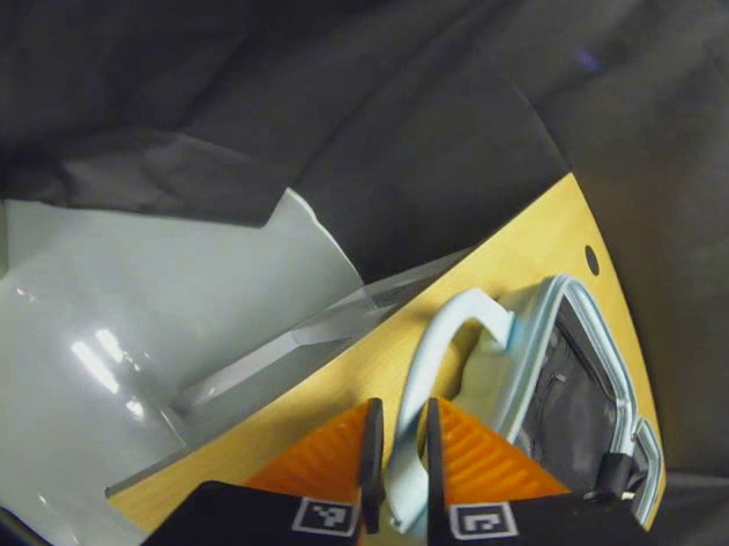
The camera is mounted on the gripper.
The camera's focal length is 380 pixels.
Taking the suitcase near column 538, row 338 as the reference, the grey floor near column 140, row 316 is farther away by 450 mm.
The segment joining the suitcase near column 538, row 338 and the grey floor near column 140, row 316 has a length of 709 mm.
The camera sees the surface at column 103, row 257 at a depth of 609 mm.
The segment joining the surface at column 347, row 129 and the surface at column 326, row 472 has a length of 732 mm.
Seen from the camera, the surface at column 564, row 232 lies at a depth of 440 mm.
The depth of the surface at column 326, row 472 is 88 mm.
